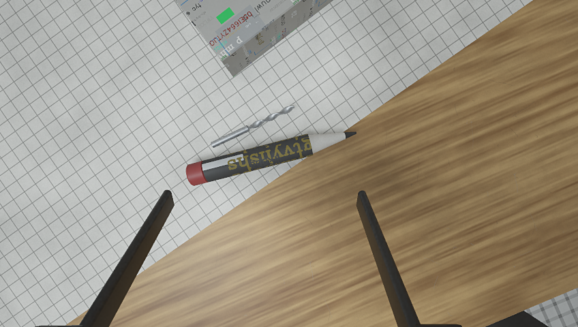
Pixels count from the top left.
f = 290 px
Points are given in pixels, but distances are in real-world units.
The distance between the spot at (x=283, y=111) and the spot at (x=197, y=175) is 3 inches.
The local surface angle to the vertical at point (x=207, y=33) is 89°.
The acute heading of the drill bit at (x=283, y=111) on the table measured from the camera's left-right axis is 25°.
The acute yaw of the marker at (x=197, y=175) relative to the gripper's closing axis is 15°.
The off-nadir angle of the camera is 1°.
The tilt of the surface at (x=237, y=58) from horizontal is 90°.
